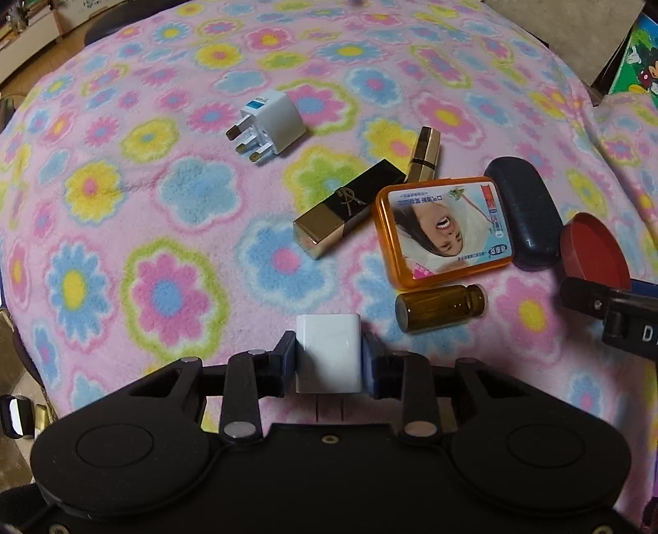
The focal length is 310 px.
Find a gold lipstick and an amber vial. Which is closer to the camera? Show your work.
Gold lipstick: pixel (426, 154), depth ≈ 19.3 cm
Amber vial: pixel (440, 308), depth ≈ 15.6 cm
Depths: 15.6 < 19.3
Closer: amber vial
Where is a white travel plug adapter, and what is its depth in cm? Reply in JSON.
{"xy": [269, 121], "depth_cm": 17.9}
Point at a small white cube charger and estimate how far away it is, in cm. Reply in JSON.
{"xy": [328, 349], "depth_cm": 13.5}
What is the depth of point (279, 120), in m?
0.183
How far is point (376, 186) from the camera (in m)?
0.179
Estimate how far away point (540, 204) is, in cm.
17.1
